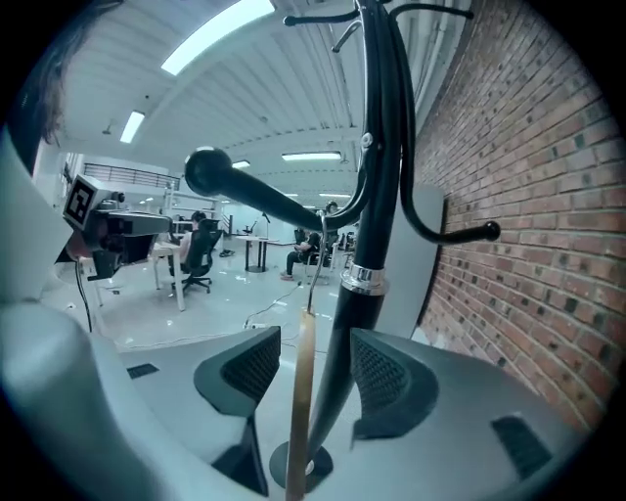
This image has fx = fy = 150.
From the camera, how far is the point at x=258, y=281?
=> 2.641 m
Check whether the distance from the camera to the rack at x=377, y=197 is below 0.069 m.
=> No
